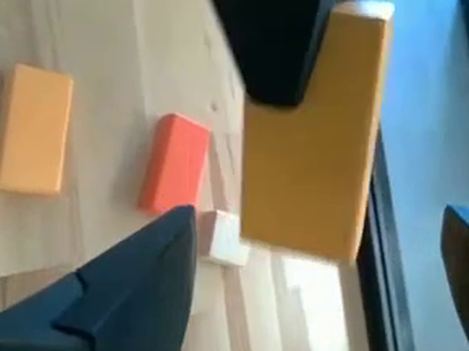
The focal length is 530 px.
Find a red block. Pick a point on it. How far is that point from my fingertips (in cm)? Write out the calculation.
Where the fingertips would meet: pixel (326, 225), depth ≈ 10.9 cm
Red block: pixel (170, 185), depth ≈ 30.6 cm
Ahead = object depth - fingertip depth = 30.6 - 10.9 = 19.7 cm
Right of the fingertips ≈ -7.2 cm
Down from the fingertips ≈ 1.0 cm
Distance = sqrt(ahead^2 + right^2 + down^2) = sqrt(19.7^2 + (-7.2)^2 + 1.0^2) = 21.0 cm
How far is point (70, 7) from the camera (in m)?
0.296
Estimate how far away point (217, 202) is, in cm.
34.8
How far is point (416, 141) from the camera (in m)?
2.232
